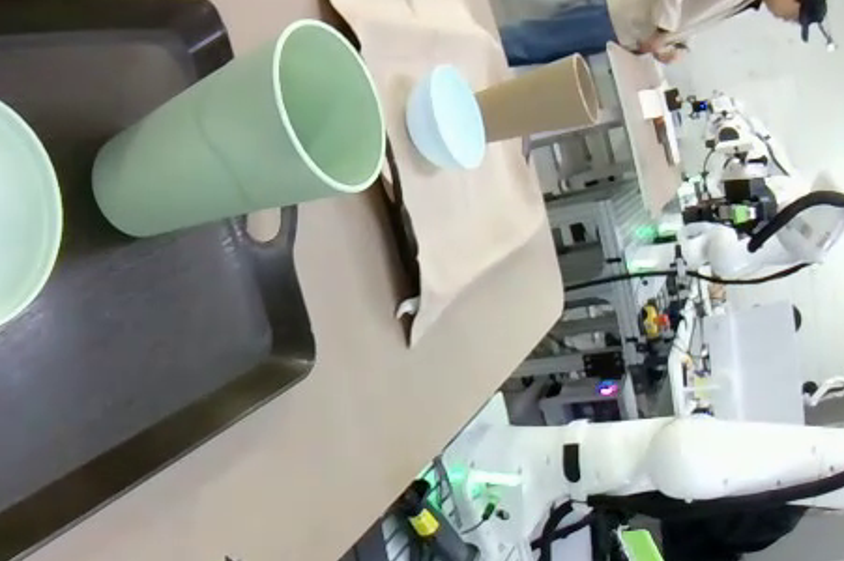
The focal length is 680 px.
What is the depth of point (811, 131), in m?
3.792
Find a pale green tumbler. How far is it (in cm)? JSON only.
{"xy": [283, 128], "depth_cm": 28.3}
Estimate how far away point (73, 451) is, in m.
0.347
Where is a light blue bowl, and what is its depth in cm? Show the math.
Position in the image: (446, 128)
Endpoints: (432, 71), (456, 168)
Size in the image = √((456 − 432)² + (168 − 71)²) = 100 px
True size ≈ 10.3 cm
Depth = focal length × true size ÷ size in the image = 680 × 10.3 ÷ 100 = 70.0 cm
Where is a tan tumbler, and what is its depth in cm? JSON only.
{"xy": [554, 96], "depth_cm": 78.7}
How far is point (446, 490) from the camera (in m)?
0.975
